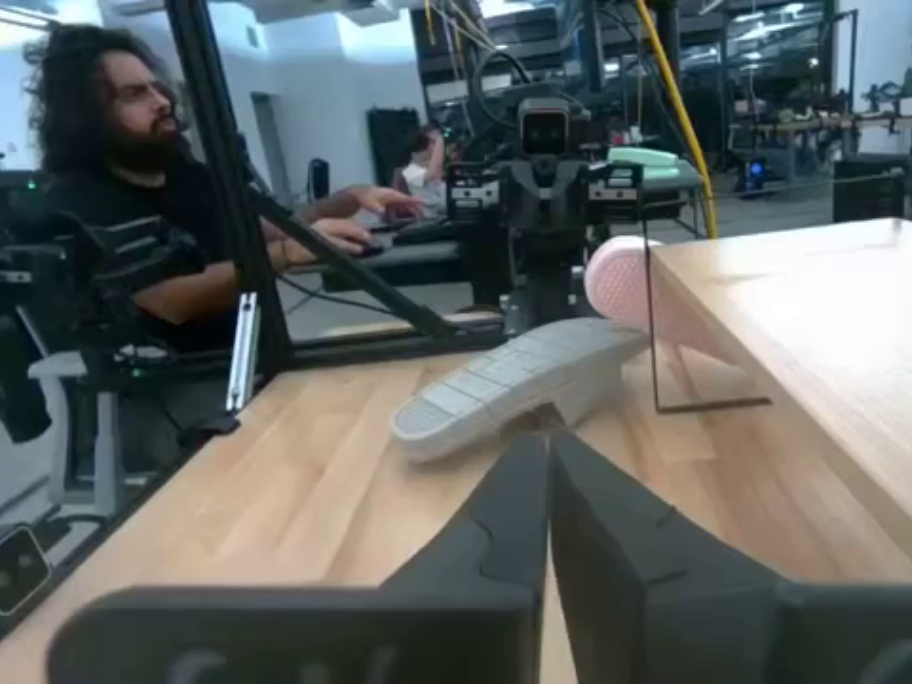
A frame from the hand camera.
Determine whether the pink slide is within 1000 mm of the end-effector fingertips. yes
